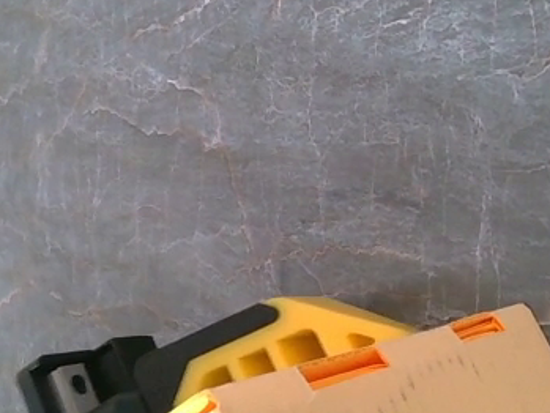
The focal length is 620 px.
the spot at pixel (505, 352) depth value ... 5.2 inches
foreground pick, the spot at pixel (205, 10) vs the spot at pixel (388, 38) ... the spot at pixel (388, 38)
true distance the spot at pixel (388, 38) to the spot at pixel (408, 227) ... 2.2 inches
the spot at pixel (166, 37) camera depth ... 10.4 inches
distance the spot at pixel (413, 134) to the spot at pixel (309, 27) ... 2.2 inches
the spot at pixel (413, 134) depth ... 7.0 inches
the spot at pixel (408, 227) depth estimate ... 7.0 inches
